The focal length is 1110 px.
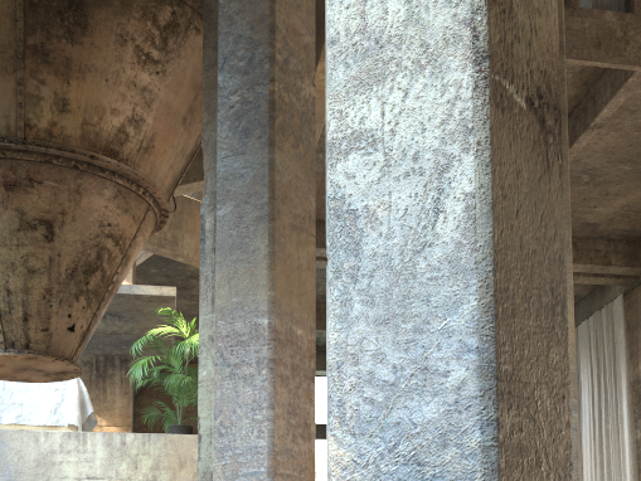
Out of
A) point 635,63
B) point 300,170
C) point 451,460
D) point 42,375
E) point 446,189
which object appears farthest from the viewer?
point 635,63

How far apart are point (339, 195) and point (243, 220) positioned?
9.58 feet

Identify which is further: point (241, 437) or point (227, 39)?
point (227, 39)

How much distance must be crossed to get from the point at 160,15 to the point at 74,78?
2.39 feet

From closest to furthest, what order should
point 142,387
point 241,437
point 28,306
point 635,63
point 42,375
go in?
point 241,437 < point 28,306 < point 42,375 < point 635,63 < point 142,387

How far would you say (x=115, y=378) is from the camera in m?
25.1

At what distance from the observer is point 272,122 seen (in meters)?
4.94

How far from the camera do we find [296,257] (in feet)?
16.0

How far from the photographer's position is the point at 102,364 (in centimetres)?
2493

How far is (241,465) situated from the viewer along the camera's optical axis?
4509 millimetres

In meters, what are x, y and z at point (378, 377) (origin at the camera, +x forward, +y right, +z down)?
(1.81, 0.09, 0.22)

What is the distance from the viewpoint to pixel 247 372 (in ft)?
15.2

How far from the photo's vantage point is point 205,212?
273 inches

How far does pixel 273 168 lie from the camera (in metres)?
4.87

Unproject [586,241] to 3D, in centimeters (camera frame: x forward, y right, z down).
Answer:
(2169, 515, 0)

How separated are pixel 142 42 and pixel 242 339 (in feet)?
11.8

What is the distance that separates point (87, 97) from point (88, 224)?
2.67 feet

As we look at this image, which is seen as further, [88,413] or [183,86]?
[88,413]

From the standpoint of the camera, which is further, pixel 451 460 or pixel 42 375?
pixel 42 375

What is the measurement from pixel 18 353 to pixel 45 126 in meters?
1.48

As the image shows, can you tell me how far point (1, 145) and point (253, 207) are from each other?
315 centimetres

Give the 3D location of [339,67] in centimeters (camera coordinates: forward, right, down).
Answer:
(205, 4, -29)

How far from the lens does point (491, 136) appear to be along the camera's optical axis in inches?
72.7
